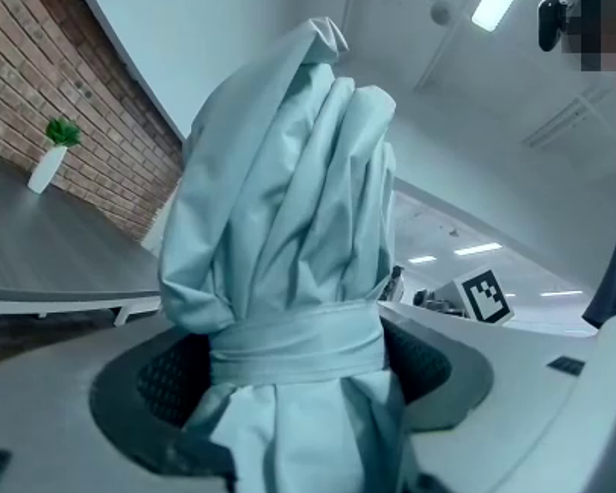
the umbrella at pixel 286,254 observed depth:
3.4 inches
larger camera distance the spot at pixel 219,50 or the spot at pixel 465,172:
the spot at pixel 465,172
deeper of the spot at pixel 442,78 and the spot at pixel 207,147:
the spot at pixel 442,78
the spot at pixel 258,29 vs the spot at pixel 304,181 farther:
the spot at pixel 258,29
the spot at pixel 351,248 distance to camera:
3.4 inches
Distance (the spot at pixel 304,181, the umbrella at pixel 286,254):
1.1 inches
